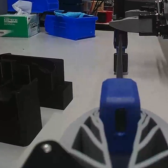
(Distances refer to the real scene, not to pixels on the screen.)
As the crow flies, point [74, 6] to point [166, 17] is 85.3 centimetres.
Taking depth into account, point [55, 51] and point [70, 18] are 17.7 centimetres apart.
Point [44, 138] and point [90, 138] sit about 13.3 centimetres from each other.
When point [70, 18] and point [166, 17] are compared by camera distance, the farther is point [70, 18].
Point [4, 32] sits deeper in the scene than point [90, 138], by 62.3 centimetres.
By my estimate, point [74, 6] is 108.1 centimetres from the camera.
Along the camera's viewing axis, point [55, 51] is 54.5 centimetres out.
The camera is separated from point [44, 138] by 21.6 centimetres.
